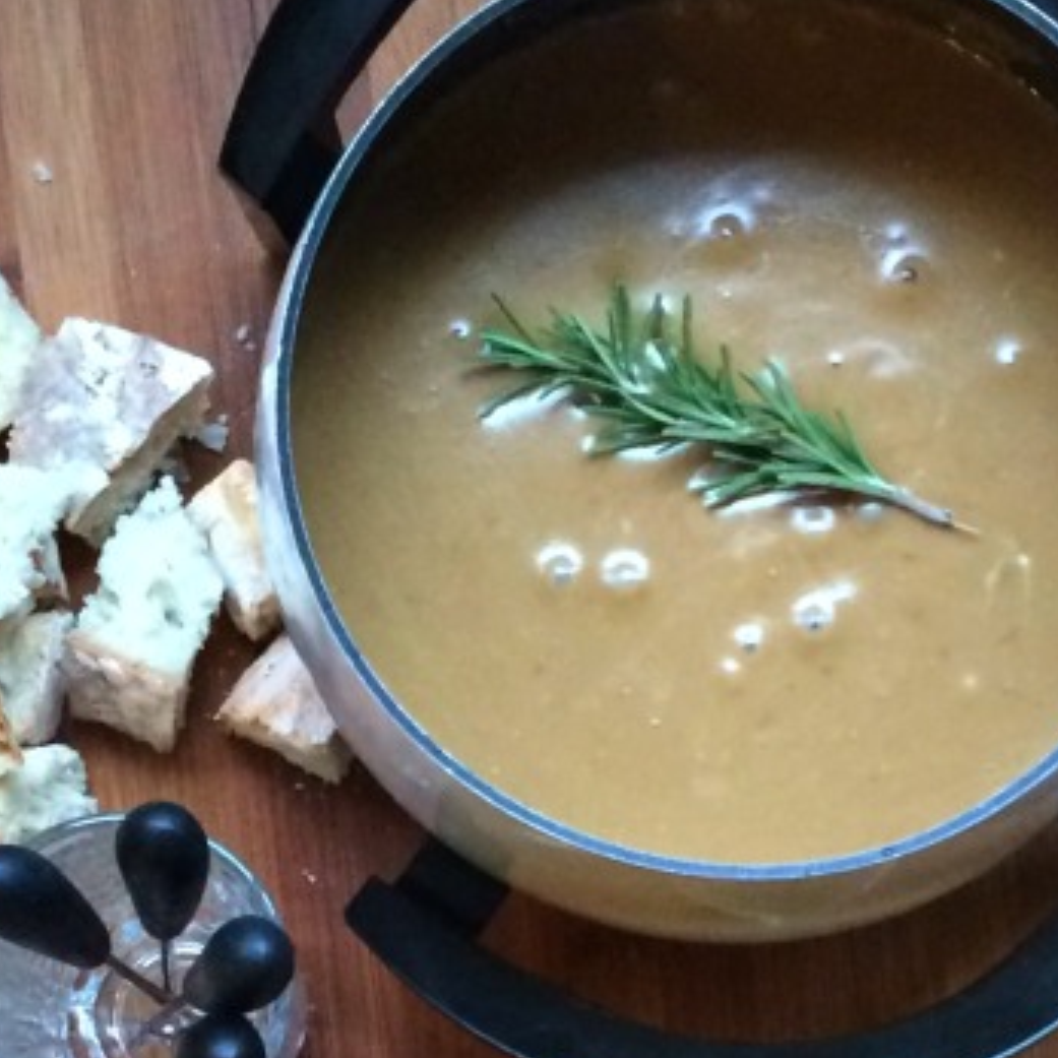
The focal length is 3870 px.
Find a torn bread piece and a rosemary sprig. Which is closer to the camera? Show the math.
Torn bread piece: pixel (144, 623), depth: about 85.2 cm
Rosemary sprig: pixel (687, 403), depth: about 74.8 cm
Compare the depths: 74.8 < 85.2
Answer: rosemary sprig
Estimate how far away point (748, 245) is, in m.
0.769
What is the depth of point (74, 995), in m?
0.875
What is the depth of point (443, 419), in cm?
76.8
